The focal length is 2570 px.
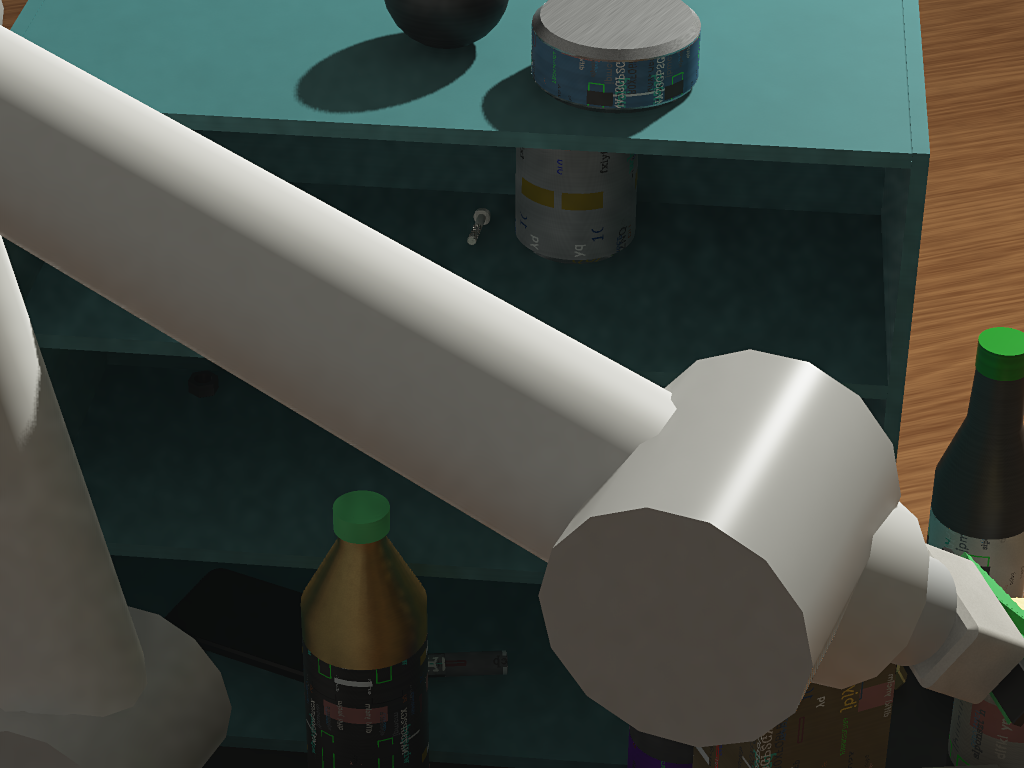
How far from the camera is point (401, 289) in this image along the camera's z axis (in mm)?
995

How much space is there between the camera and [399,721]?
1.393 m

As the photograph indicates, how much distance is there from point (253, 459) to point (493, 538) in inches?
6.25

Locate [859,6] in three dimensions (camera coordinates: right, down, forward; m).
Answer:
(0.187, -0.203, 1.385)

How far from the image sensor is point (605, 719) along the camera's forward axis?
1.508 m

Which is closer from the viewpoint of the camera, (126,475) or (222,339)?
(222,339)

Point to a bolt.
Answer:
(480, 220)

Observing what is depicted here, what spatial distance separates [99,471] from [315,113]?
12.23 inches

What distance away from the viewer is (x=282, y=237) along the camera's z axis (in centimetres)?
101.8

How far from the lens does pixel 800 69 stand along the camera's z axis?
1320 millimetres

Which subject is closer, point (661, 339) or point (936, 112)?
point (661, 339)

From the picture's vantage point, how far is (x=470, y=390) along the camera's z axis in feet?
3.172

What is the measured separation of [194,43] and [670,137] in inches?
10.35

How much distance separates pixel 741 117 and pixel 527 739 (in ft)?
1.364

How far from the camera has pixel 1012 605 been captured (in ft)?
3.503

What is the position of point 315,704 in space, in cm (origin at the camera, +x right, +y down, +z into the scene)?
(-10.7, 17.4, 139.6)

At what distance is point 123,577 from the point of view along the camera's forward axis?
63.70 inches

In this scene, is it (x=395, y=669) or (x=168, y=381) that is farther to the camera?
(x=168, y=381)
